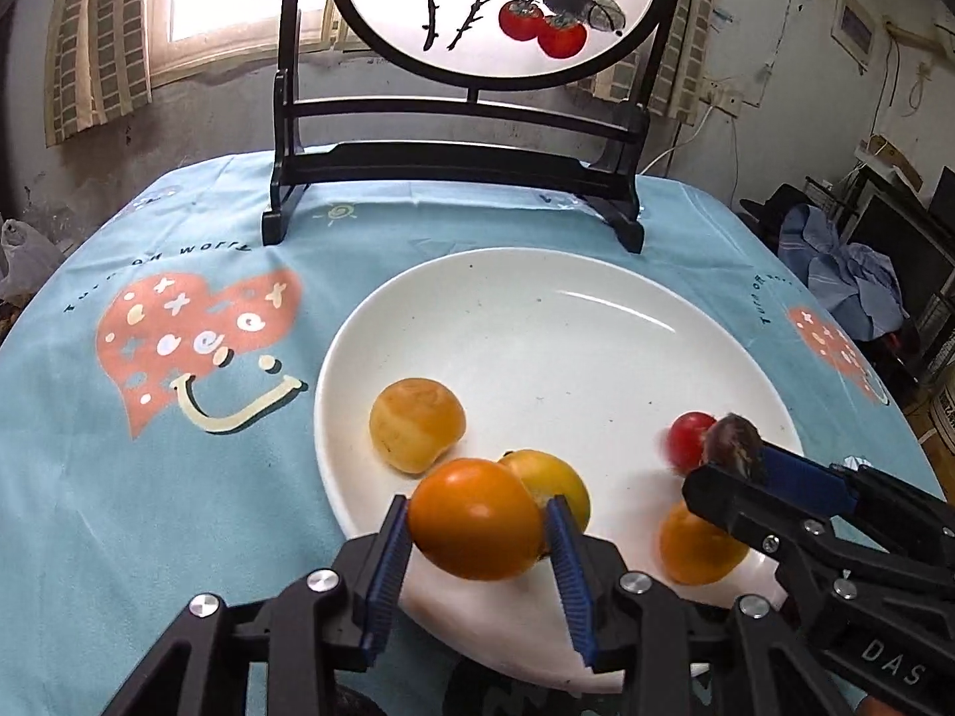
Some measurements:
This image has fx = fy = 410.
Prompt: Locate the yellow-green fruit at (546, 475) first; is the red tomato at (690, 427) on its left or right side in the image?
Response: right

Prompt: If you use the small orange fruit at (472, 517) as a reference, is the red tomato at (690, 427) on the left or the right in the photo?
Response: right

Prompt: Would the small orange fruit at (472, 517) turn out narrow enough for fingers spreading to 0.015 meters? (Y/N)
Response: N

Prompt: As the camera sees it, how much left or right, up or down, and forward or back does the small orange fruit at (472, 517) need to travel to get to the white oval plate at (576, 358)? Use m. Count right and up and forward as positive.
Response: [0.060, 0.054, 0.142]

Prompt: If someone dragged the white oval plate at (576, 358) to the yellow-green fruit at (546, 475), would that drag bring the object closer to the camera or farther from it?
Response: closer

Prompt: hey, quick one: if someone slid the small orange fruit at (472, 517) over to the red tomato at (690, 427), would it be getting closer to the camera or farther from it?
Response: farther

